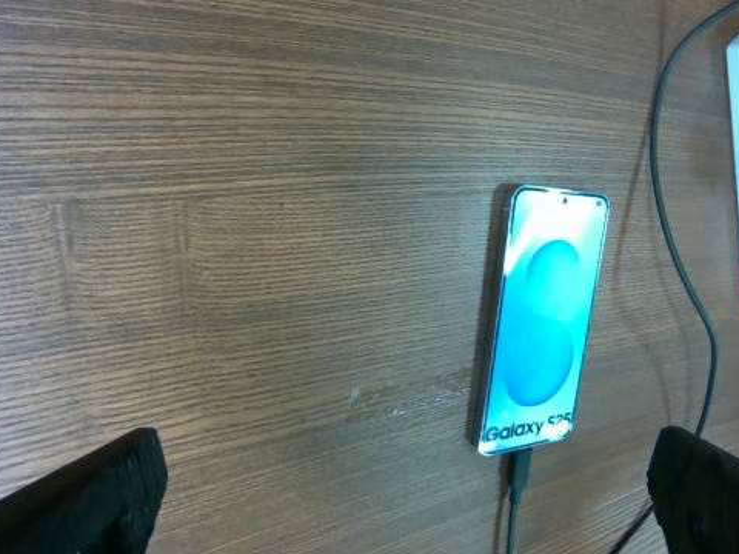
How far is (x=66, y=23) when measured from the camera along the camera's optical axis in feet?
0.536

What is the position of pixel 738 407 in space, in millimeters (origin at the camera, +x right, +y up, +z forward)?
(315, -111, 398)

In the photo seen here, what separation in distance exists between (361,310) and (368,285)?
12 millimetres

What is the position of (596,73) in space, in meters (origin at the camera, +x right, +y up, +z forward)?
(0.122, 0.110, 0.259)

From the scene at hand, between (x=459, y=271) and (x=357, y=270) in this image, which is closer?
(x=357, y=270)

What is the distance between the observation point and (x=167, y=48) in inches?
6.91

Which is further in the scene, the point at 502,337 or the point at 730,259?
the point at 730,259

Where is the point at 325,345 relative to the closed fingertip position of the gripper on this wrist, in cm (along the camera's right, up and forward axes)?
(-2.6, 0.4, 12.7)

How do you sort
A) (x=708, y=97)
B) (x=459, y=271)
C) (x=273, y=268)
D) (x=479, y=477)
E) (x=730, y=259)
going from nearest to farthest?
1. (x=273, y=268)
2. (x=459, y=271)
3. (x=479, y=477)
4. (x=708, y=97)
5. (x=730, y=259)

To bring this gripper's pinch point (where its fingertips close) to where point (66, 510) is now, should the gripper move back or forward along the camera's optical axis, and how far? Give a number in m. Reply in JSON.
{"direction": "back", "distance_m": 0.023}

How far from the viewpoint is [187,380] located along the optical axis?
0.200 meters

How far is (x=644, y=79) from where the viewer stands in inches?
10.83

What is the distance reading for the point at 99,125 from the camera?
17.2 cm

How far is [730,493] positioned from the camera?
6.9 centimetres

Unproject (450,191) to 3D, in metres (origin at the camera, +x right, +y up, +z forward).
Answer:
(0.038, 0.040, 0.234)

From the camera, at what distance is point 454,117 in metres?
0.228

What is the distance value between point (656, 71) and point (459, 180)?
0.500ft

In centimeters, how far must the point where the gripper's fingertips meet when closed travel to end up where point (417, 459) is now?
17.4

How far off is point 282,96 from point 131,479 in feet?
0.489

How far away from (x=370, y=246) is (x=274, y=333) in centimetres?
5.5

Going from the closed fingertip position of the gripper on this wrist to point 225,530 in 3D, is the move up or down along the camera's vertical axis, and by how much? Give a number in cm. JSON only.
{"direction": "down", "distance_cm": 7.5}

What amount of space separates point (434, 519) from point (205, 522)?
122 millimetres

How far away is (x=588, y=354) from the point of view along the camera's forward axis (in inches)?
11.76

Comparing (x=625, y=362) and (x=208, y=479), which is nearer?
(x=208, y=479)

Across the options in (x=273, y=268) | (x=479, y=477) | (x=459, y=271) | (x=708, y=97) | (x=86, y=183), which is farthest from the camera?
(x=708, y=97)

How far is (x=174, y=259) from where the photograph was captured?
18.9 cm

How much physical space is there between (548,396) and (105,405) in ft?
0.716
